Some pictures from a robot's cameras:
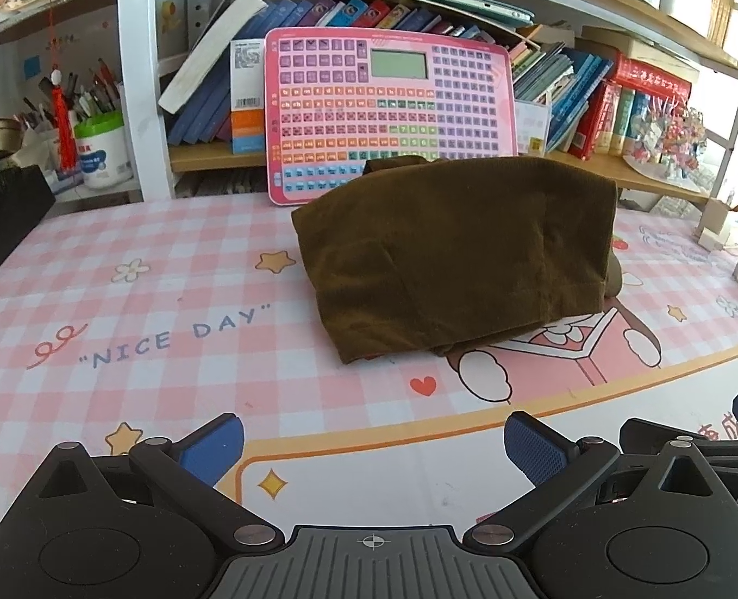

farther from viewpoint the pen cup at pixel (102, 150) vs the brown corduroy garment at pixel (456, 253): the pen cup
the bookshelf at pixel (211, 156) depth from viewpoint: 45.7 cm
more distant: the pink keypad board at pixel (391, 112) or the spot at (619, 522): the pink keypad board at pixel (391, 112)
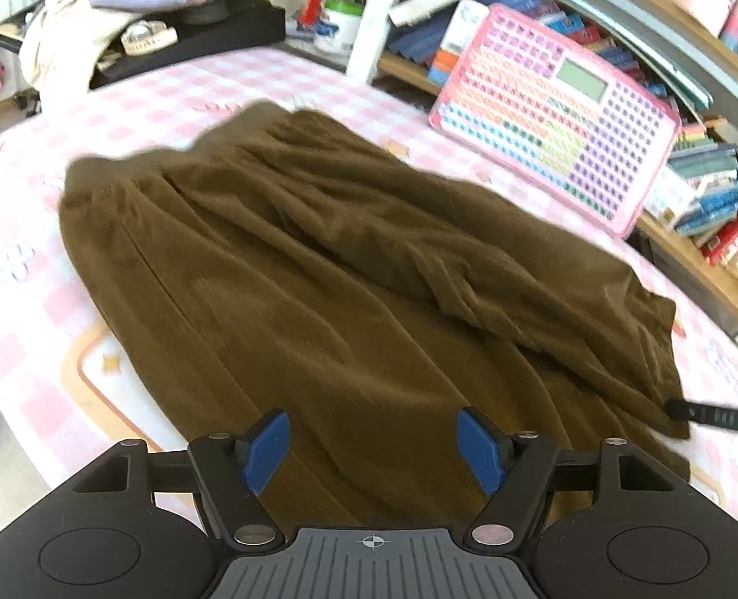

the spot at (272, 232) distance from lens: 25.5 cm
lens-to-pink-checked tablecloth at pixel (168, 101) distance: 39.2 cm
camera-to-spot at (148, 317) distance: 19.9 cm
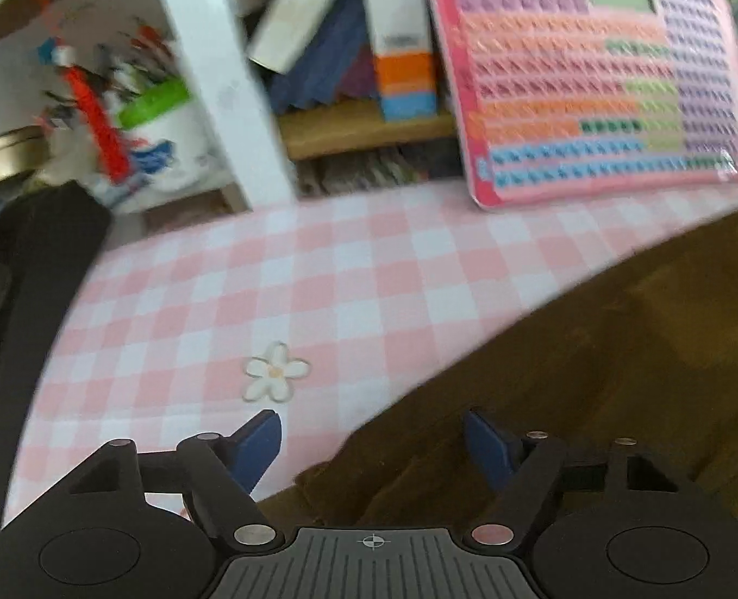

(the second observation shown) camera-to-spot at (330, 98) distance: 49.2 cm
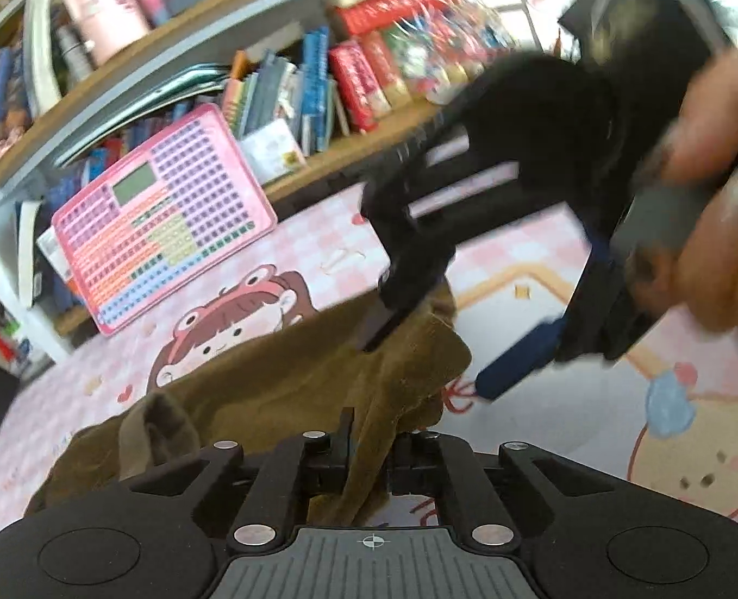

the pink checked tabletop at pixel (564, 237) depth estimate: 29.3 cm
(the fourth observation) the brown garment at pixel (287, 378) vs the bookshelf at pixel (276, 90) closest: the brown garment
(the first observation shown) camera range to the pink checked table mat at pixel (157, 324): 27.9 cm
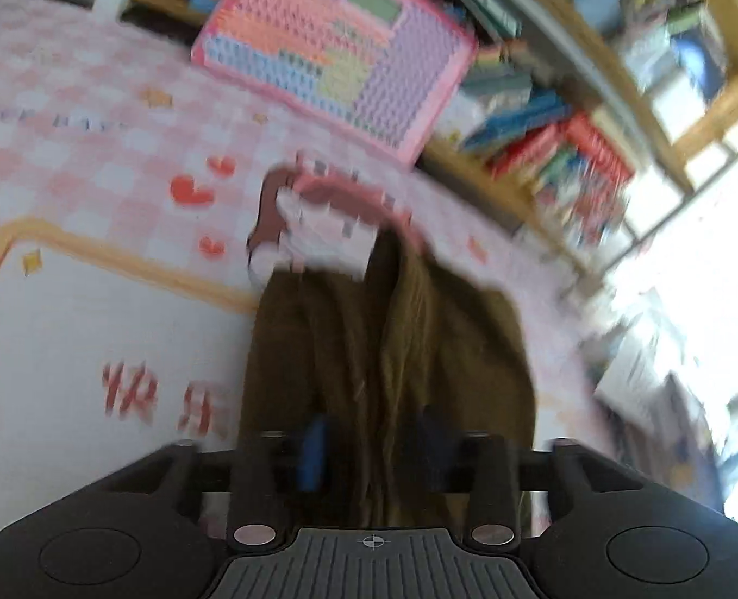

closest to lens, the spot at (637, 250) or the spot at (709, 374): the spot at (637, 250)
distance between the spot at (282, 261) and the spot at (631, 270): 71.3 cm
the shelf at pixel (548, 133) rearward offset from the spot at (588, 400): 11.3 cm
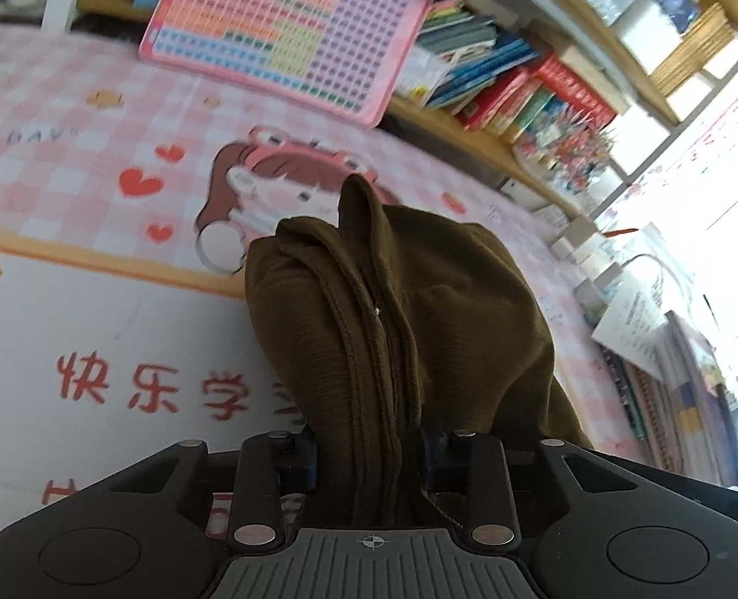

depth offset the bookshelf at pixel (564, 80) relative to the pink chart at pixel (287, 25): 18.0 cm
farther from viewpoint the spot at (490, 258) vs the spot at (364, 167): the spot at (364, 167)
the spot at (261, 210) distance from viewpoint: 29.2 cm
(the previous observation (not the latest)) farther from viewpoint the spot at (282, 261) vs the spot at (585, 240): the spot at (585, 240)
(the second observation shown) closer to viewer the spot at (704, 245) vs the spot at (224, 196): the spot at (224, 196)
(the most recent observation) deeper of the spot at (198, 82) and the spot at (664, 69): the spot at (664, 69)
